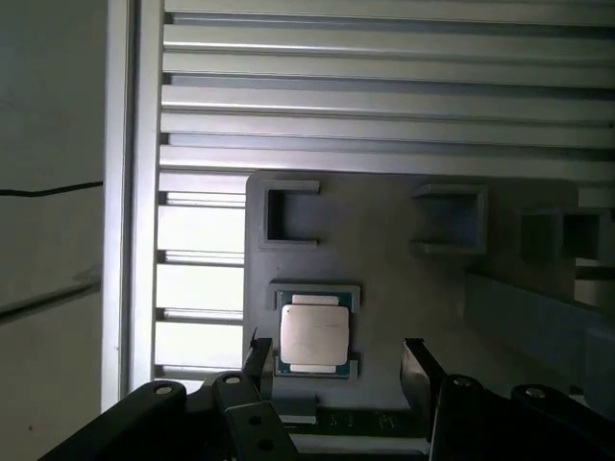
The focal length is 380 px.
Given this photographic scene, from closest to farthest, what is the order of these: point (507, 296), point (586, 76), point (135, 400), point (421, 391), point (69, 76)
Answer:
point (135, 400) → point (421, 391) → point (507, 296) → point (586, 76) → point (69, 76)

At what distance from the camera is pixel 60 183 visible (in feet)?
3.57

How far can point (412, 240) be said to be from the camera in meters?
0.25

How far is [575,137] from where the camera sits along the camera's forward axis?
0.815ft

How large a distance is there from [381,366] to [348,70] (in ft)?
0.64

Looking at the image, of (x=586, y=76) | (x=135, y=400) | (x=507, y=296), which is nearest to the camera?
(x=135, y=400)

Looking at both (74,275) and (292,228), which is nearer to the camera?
(292,228)

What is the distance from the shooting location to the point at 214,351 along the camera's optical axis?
0.847 feet

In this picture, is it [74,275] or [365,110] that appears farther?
[74,275]

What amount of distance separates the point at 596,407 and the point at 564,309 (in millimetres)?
35

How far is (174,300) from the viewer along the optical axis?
257 mm

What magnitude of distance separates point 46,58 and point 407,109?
1.24 metres

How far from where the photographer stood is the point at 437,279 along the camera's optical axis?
247mm

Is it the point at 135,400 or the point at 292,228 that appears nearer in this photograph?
the point at 135,400

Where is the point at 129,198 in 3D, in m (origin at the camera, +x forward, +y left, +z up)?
(0.256, 0.121, 0.025)

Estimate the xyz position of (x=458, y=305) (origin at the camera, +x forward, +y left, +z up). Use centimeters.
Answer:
(24.7, -9.8, -4.6)

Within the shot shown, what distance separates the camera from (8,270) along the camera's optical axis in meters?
1.10

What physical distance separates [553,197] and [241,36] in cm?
23.1

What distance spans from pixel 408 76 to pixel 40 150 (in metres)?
1.19

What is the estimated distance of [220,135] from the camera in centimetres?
25.3

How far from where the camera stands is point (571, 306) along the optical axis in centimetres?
13.9

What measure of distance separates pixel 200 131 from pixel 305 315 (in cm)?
13.9

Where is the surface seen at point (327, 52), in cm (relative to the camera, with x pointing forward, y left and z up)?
(24.9, -1.2, 12.0)
